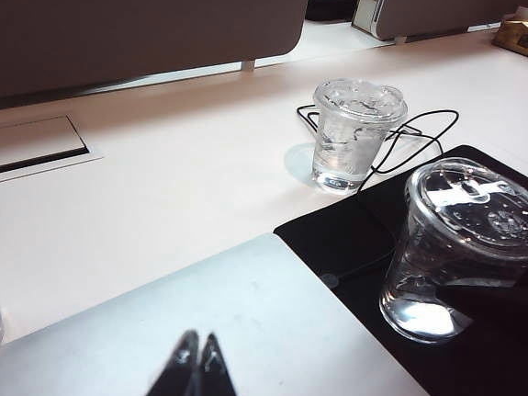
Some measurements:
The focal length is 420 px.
How far are the pincers' tips from the cup located at (464, 237)? Use mm. Number only.
218

